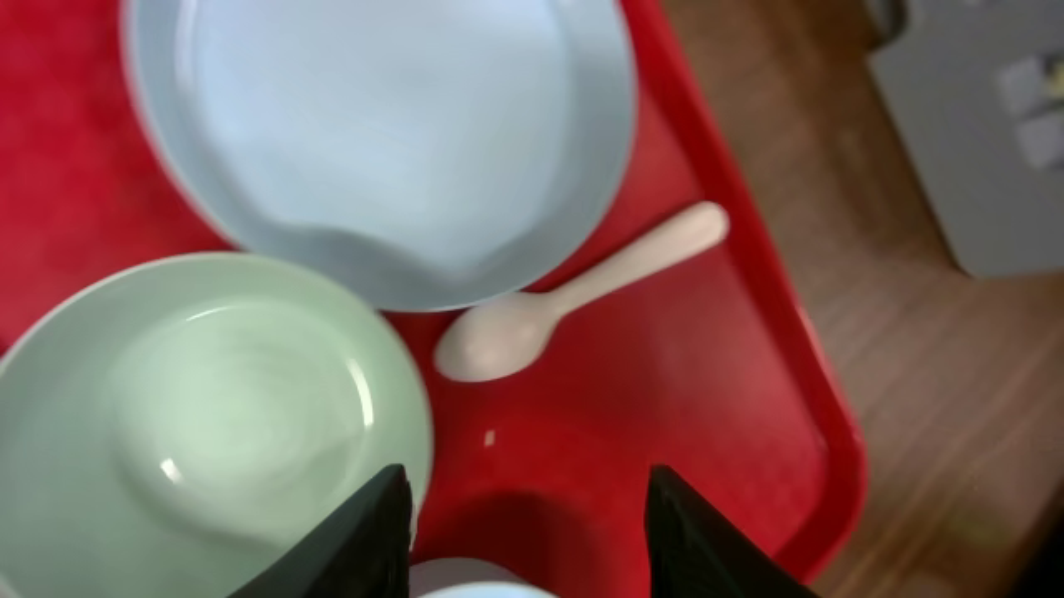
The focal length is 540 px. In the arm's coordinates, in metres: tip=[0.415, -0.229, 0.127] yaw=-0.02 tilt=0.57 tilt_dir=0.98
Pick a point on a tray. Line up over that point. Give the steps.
Tray: at (677, 381)
Going straight down, the gripper lands at: (422, 387)
Gap right in the picture: about 0.126 m
Gap up in the picture: about -0.002 m
Picture right, in the arm's axes = (cos(yaw), sin(yaw)) = (cos(-0.02), sin(-0.02)) = (1.000, -0.020)
Picture up, in the arm's axes = (-sin(yaw), cos(yaw)) = (0.020, 1.000)
Move = gap right * picture right + gap up * picture up = 0.126 * (1.000, -0.020) + (-0.002) * (0.020, 1.000) = (0.126, -0.005) m
New position = tip + move = (0.415, -0.229) + (0.126, -0.005) = (0.541, -0.234) m
Length of the move = sqrt(0.126^2 + (-0.005)^2) = 0.126 m
Already lined up (within 0.02 m)? 0.126 >= 0.02, so no
